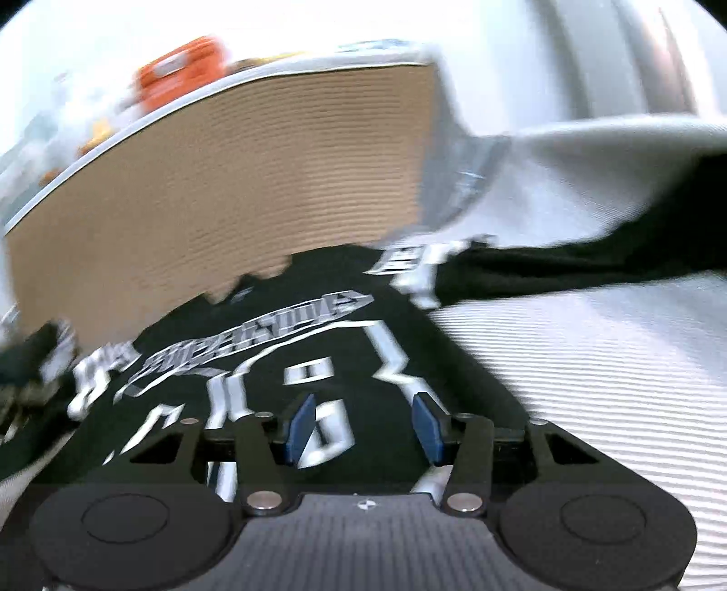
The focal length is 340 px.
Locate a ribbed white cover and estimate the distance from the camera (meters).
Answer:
[591,364], 0.181 meters

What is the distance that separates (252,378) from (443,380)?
0.549 ft

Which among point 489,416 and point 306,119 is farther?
point 306,119

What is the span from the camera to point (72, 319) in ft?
1.82

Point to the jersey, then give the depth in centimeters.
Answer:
(273, 364), 30.0 centimeters

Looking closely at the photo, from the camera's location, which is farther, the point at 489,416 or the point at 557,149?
the point at 557,149

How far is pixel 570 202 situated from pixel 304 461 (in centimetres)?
40.1

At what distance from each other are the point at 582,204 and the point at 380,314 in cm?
27.8

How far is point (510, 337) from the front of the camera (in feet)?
0.77

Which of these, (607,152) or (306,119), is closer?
(607,152)

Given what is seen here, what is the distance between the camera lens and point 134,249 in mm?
535

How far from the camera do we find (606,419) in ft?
0.46

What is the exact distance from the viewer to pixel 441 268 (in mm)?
324

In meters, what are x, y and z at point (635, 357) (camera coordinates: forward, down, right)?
(0.169, 0.023, 0.179)

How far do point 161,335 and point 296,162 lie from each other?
361 mm

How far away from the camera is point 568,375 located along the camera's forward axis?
7.13 inches

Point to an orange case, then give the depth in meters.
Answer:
(182, 73), 0.459 meters

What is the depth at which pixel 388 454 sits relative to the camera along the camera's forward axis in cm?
16.6

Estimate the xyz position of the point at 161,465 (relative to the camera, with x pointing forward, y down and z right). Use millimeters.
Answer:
(61, 32, -45)

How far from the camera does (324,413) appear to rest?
20.8 centimetres
